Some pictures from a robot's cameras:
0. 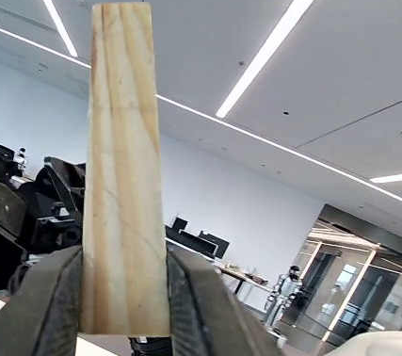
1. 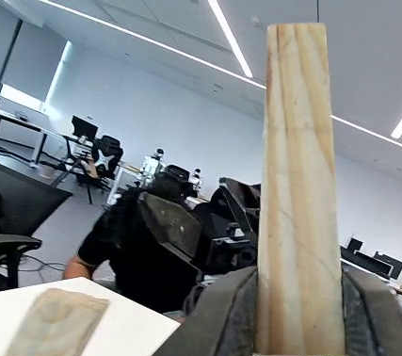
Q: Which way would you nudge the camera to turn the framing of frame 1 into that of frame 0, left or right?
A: Right
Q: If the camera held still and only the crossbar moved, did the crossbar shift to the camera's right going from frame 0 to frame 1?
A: Yes
